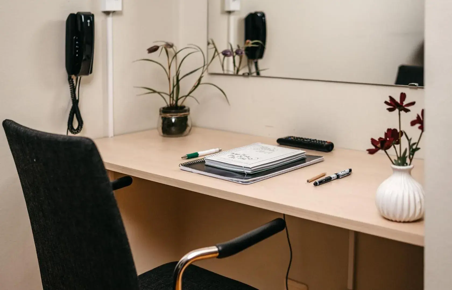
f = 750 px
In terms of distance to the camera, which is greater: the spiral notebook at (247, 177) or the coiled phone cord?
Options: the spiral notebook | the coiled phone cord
the coiled phone cord
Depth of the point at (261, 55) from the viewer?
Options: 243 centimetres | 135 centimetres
243 centimetres
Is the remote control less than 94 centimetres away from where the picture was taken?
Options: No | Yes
No
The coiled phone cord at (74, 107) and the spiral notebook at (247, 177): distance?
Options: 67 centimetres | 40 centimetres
67 centimetres
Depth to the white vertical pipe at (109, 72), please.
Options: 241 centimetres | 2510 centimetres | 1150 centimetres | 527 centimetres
241 centimetres
